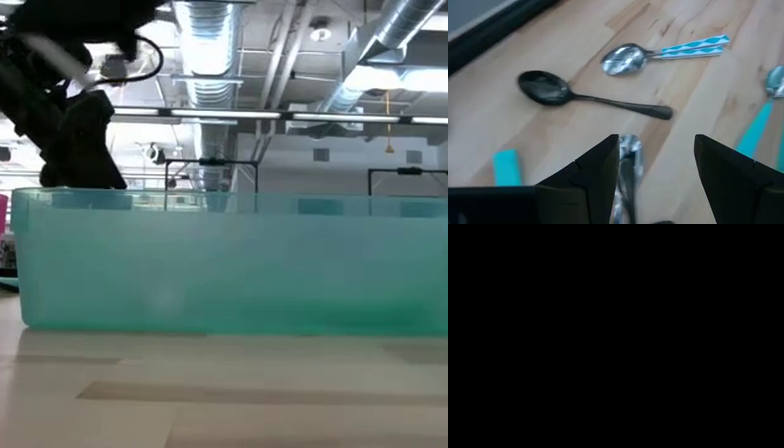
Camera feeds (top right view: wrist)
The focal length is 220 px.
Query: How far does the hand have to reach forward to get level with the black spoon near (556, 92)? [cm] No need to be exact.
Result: ~12 centimeters.
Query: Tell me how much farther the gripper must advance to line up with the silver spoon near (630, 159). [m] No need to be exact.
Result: ~0.08 meters.
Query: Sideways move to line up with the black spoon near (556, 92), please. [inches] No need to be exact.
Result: 4 inches left.
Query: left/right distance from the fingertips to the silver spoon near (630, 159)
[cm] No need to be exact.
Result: 2 centimeters left.
